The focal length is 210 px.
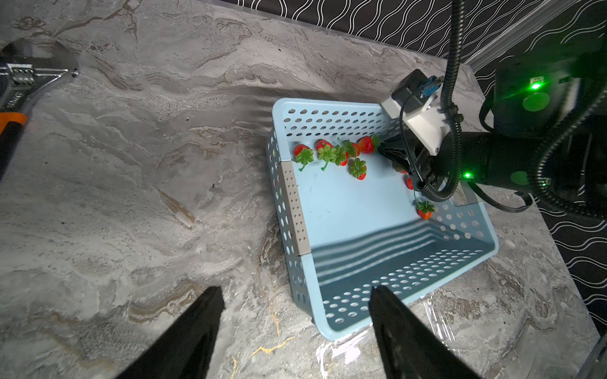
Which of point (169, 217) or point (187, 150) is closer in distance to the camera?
point (169, 217)

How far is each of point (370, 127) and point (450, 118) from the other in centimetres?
10.3

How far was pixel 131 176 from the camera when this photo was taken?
218mm

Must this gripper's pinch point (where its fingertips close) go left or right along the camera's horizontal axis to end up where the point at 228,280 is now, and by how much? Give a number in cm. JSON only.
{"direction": "left", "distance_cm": 7.5}

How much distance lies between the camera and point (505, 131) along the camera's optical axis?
221mm

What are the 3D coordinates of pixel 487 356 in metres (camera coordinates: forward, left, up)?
(0.335, -0.297, -0.261)

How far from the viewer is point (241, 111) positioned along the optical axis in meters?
0.291

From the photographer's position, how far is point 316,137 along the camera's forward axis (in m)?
0.311

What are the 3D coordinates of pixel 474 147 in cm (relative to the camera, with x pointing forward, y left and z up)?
(24.3, -20.1, 3.4)

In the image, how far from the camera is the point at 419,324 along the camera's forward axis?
73 mm

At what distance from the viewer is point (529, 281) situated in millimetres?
443

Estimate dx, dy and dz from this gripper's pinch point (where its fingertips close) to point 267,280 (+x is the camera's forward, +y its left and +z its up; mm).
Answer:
(145, 36, -56)

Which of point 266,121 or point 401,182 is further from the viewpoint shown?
point 401,182

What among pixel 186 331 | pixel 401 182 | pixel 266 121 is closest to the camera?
pixel 186 331

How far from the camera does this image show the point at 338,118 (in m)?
0.279

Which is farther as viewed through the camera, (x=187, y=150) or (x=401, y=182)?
(x=401, y=182)

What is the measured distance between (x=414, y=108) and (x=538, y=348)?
49.8cm

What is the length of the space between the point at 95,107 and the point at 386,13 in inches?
21.03

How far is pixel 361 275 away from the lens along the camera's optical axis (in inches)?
10.94

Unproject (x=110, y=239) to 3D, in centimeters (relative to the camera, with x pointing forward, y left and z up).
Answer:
(19.6, 17.5, -5.2)

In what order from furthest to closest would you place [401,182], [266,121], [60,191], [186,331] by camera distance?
1. [401,182]
2. [266,121]
3. [60,191]
4. [186,331]

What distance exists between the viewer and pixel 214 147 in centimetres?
26.2

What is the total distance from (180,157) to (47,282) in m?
0.143

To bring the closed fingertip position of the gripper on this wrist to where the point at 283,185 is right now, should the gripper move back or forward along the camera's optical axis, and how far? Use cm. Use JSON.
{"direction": "forward", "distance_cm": 11.3}

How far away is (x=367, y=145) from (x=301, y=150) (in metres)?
0.123

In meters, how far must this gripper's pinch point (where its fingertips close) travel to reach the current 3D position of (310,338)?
0.187

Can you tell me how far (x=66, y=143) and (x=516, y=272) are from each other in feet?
2.417
